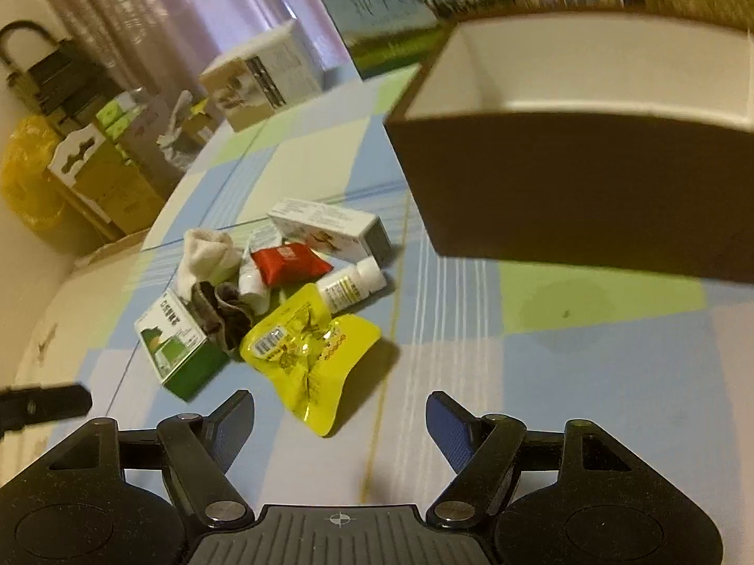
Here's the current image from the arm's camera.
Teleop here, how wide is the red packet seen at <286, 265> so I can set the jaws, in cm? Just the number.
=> 3.5
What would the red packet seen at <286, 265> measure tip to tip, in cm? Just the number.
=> 5.4
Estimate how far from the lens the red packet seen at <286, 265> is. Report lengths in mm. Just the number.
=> 313
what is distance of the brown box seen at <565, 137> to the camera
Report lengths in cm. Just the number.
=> 16.0
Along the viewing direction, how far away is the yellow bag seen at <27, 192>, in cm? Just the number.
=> 112.2
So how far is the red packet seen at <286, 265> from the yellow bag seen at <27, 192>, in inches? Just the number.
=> 58.1
